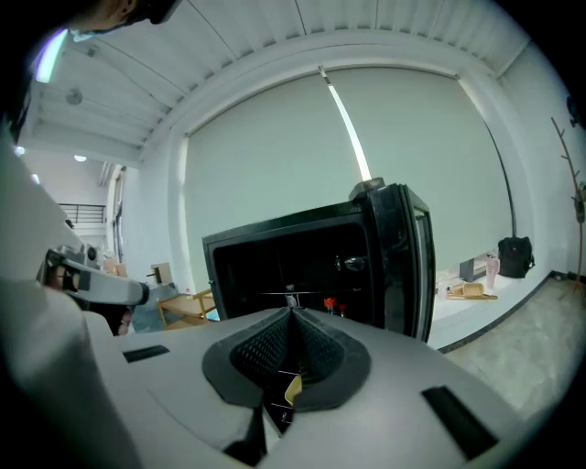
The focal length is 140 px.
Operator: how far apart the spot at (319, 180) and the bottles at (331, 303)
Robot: approximately 840 mm
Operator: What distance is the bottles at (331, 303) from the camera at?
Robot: approximately 312 mm
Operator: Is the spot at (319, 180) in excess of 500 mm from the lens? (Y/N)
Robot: Y
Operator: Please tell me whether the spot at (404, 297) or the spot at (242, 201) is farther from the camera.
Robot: the spot at (242, 201)
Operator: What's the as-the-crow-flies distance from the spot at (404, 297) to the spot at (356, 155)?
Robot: approximately 1028 mm
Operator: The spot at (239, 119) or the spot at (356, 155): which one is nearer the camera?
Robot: the spot at (356, 155)
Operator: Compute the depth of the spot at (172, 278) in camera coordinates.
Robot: approximately 1066 mm
